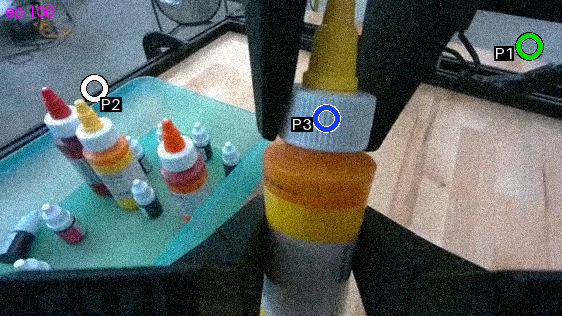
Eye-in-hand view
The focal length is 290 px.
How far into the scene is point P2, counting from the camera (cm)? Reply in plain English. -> Its depth is about 188.1 centimeters.
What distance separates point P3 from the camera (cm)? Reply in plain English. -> 7.0 centimeters or so.
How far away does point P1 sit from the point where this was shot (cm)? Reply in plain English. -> I'd say 55.9 centimeters.
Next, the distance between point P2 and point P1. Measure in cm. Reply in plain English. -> Straight line: 221.0 centimeters.
